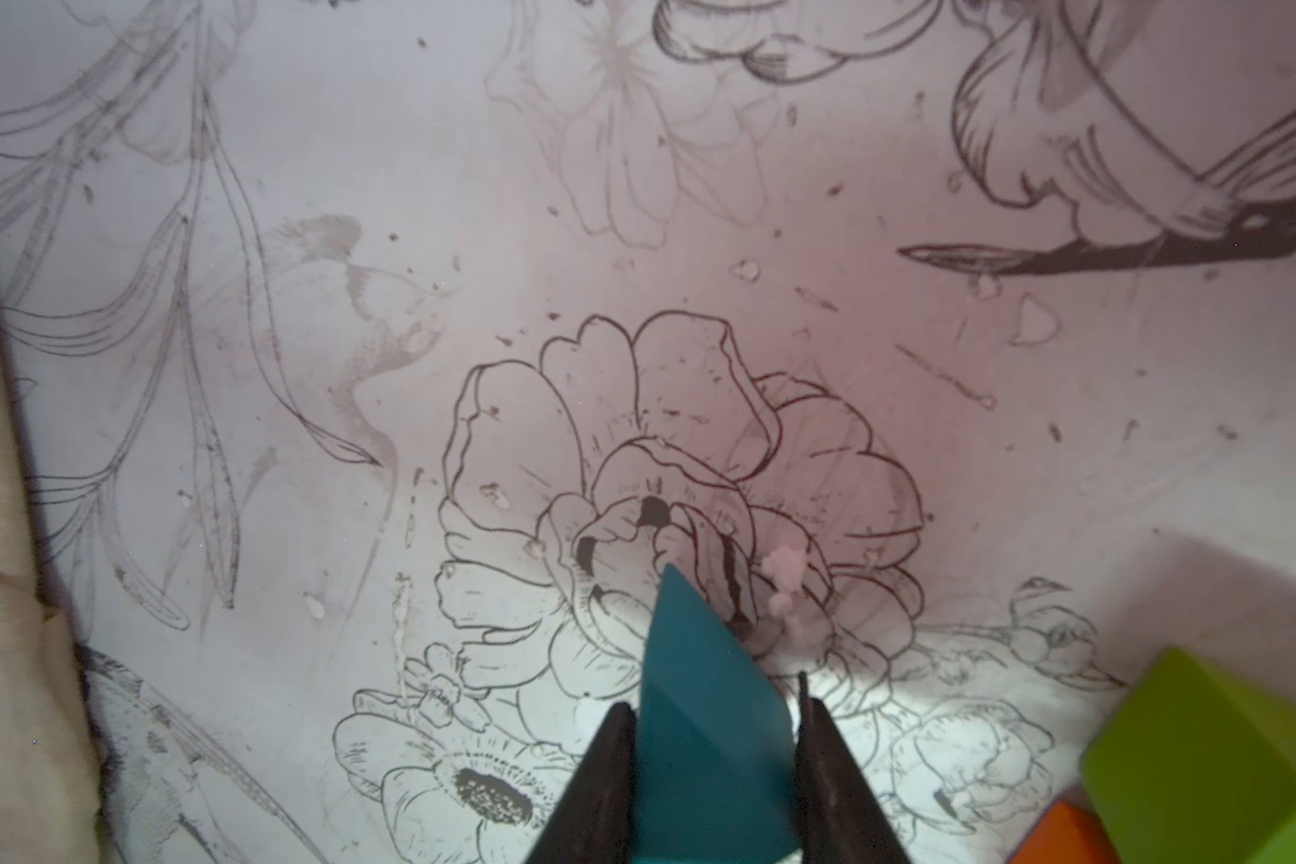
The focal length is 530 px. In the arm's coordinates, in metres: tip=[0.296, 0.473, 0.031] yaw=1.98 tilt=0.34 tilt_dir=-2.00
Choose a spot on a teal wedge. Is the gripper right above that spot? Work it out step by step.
Teal wedge: at (709, 772)
Where the gripper would land: (716, 734)
Offset right in the image ≈ 0.002 m
Offset up in the image ≈ 0.004 m
Image right, in the arm's axes = (cos(yaw), sin(yaw)) = (cos(1.98), sin(1.98)) = (-0.398, 0.917)
Image up, in the arm's axes = (-sin(yaw), cos(yaw)) = (-0.917, -0.398)
Move = offset right × image right + offset up × image up = 0.002 × (-0.398, 0.917) + 0.004 × (-0.917, -0.398) = (-0.004, 0.000) m
Target = tip + move = (0.296, 0.473) + (-0.004, 0.000) = (0.292, 0.473) m
Length of the move = √((-0.004)² + 0.000²) = 0.004 m
Lined up (within 0.02 m)? 0.004 < 0.02, so yes
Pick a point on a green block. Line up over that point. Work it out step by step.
Green block: at (1242, 783)
Where the gripper would land: (716, 734)
Offset right in the image ≈ 0.075 m
Offset up in the image ≈ 0.011 m, ignoring height (the point only appears below the landing spot because of the viewpoint)
Image right, in the arm's axes = (cos(yaw), sin(yaw)) = (cos(1.98), sin(1.98)) = (-0.398, 0.917)
Image up, in the arm's axes = (-sin(yaw), cos(yaw)) = (-0.917, -0.398)
Move = offset right × image right + offset up × image up = 0.075 × (-0.398, 0.917) + 0.011 × (-0.917, -0.398) = (-0.040, 0.064) m
Target = tip + move = (0.296, 0.473) + (-0.040, 0.064) = (0.256, 0.537) m
Length of the move = √((-0.040)² + 0.064²) = 0.075 m
Lined up before moving (within 0.02 m)? 0.075 ≥ 0.02, so no
